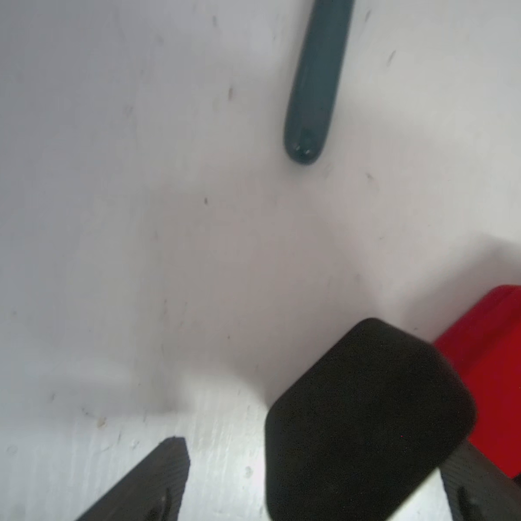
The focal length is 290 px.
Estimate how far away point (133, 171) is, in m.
0.11
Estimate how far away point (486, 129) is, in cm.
12.8
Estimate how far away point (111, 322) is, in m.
0.11
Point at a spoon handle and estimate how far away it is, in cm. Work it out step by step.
Position in the image: (314, 90)
Edge pixels: (295, 75), (338, 84)
Size in the image = √((338 − 295)² + (84 − 75)²) = 44 px
Real size ≈ 1.6 cm
Depth = focal length × real size / size in the image = 290 × 1.6 / 44 = 10.5 cm
